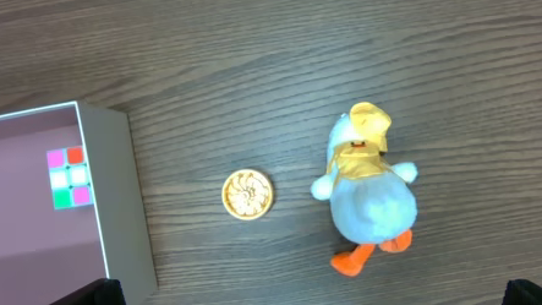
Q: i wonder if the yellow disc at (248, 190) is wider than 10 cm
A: No
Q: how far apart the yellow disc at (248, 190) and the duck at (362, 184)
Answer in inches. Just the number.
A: 4.6
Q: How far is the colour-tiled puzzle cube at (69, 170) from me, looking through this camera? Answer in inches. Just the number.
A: 14.5
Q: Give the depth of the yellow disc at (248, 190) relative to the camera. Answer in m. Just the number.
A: 0.396
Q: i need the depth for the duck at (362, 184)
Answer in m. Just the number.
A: 0.346
